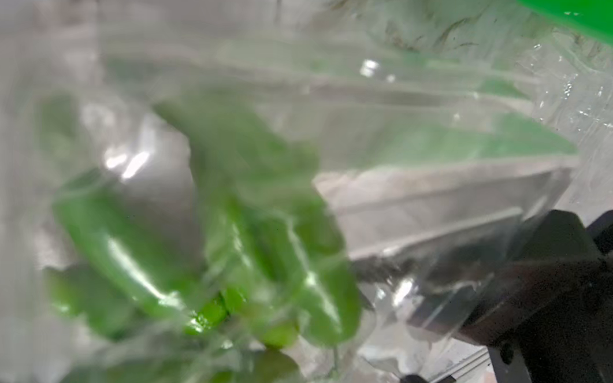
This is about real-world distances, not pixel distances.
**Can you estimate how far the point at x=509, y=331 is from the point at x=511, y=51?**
Roughly 0.148 m.

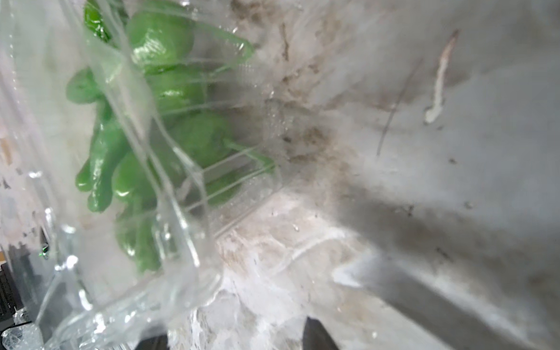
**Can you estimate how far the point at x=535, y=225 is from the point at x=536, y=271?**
Roughly 0.010 m.

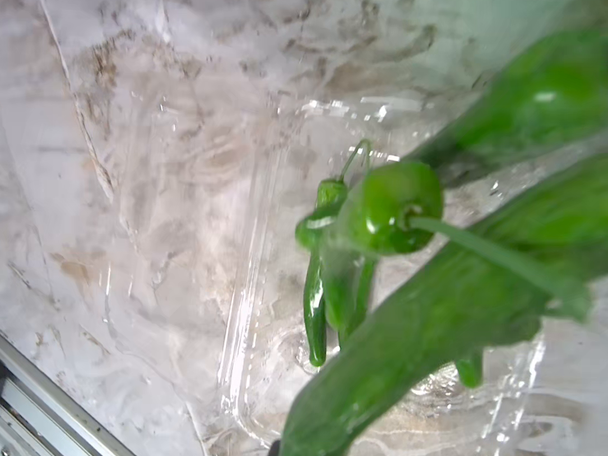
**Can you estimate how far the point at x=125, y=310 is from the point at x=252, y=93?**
Roughly 0.176 m.

